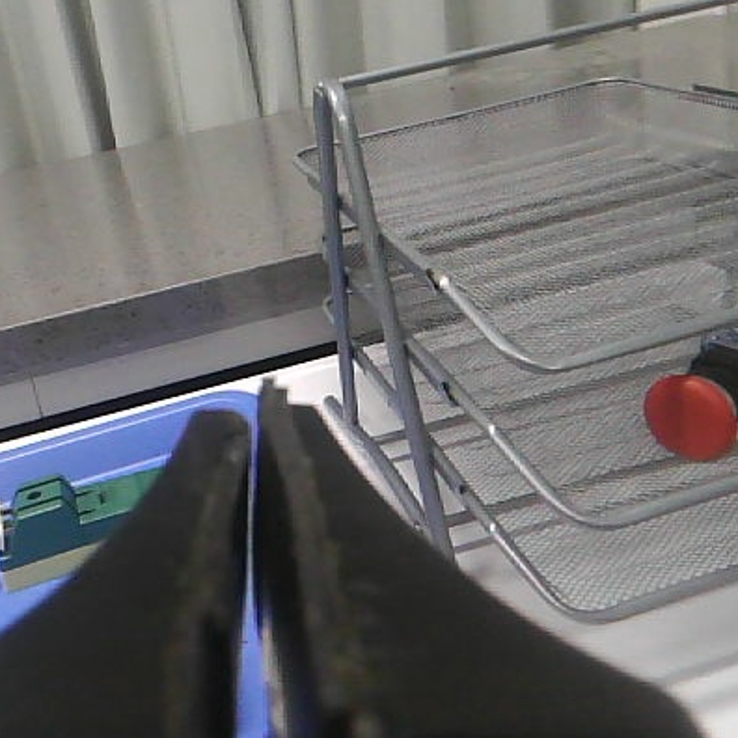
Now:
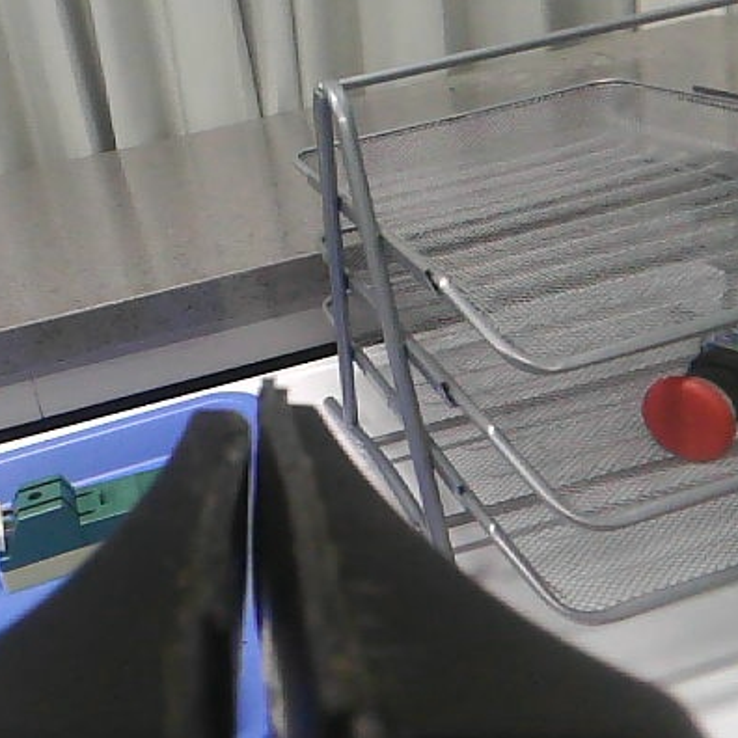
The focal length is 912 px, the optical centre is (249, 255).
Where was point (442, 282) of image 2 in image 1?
[443, 281]
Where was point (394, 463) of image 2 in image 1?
[394, 462]
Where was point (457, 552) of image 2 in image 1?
[458, 551]
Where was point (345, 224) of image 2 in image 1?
[345, 223]
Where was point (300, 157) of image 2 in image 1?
[300, 156]
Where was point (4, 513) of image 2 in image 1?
[3, 512]
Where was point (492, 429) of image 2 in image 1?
[493, 428]
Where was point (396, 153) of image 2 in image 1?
[395, 152]
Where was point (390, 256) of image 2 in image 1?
[390, 255]
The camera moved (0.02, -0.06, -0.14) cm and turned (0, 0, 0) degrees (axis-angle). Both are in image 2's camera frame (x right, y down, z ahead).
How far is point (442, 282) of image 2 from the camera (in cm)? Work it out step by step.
In image 1: (443, 281)
Lens distortion: small
Without the rotation = (443, 281) rotated by (0, 0, 0) degrees = (443, 281)
Shift in x = 443 - 442 = 1 px, too small to triangulate
Estimated depth ~ 40.1 cm
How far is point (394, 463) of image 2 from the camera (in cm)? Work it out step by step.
In image 1: (394, 462)
Lens distortion: small
Without the rotation = (394, 462) rotated by (0, 0, 0) degrees = (394, 462)
Shift in y = 462 - 463 = -1 px, too small to triangulate
Estimated depth ~ 60.0 cm
